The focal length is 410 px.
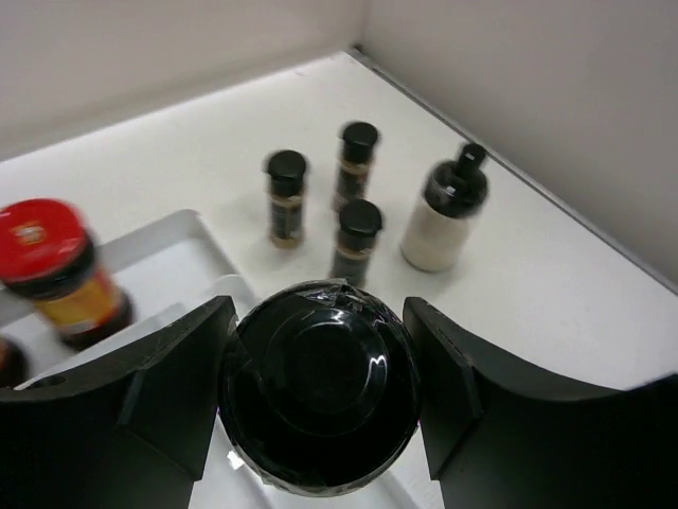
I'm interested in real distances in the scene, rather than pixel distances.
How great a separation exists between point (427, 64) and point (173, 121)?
40.6 centimetres

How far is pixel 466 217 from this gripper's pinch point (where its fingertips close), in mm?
270

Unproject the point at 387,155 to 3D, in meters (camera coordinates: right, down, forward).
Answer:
(0.076, -0.143, 0.561)

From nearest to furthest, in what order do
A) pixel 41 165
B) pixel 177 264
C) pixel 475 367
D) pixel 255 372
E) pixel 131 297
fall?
pixel 475 367 → pixel 255 372 → pixel 131 297 → pixel 177 264 → pixel 41 165

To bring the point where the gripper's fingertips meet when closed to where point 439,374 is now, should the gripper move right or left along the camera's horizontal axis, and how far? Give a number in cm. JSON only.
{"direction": "right", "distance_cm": 3.2}

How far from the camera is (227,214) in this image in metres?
0.47

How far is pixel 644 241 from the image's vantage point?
1.707 ft

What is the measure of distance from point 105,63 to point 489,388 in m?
0.60

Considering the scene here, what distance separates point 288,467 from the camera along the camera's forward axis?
0.10 m

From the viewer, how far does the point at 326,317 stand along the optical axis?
0.368ft

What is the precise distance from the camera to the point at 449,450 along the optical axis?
0.09 meters

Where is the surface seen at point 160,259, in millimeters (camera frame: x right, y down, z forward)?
(-177, -1, 426)

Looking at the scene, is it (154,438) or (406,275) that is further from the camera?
(406,275)

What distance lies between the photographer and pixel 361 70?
2.232 ft

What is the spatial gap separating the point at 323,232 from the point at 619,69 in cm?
38.1

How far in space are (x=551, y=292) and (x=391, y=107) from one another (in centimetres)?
35.3

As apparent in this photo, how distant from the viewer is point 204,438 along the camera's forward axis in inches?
4.59

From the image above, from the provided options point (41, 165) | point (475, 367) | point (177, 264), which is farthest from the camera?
point (41, 165)

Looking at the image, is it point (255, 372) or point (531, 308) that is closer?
point (255, 372)

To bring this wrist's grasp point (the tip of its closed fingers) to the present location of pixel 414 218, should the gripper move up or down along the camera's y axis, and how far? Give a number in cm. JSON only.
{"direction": "up", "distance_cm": 5.8}

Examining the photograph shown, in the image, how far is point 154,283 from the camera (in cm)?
40.9

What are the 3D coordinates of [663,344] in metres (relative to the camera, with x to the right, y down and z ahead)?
(0.347, 0.087, 0.427)

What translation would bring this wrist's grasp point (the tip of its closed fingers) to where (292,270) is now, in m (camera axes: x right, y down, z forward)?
(-0.036, -0.006, 0.286)

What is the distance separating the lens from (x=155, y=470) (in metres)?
0.08

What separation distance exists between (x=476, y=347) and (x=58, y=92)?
59.1cm

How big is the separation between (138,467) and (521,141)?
63.9cm

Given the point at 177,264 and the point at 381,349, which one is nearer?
the point at 381,349
